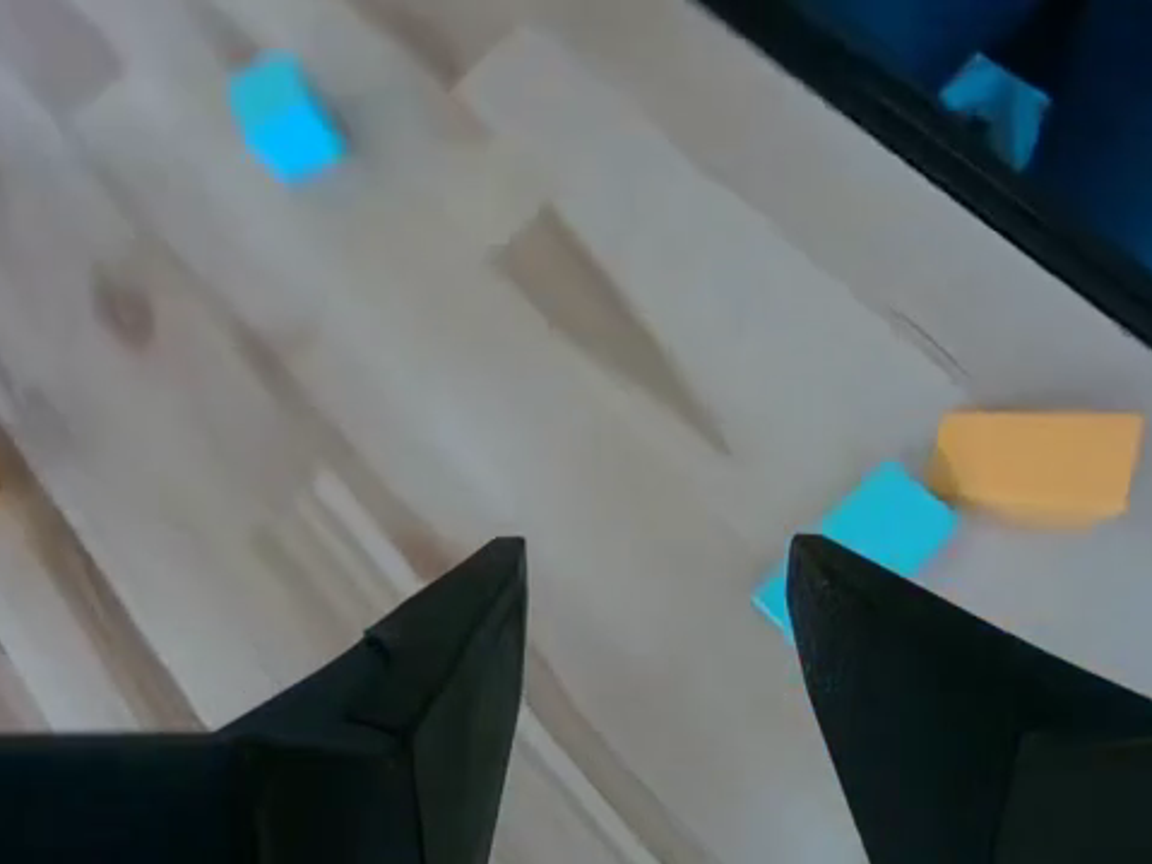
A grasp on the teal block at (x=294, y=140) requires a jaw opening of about 3.1 centimeters.
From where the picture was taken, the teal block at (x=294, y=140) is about 30.0 centimeters away.
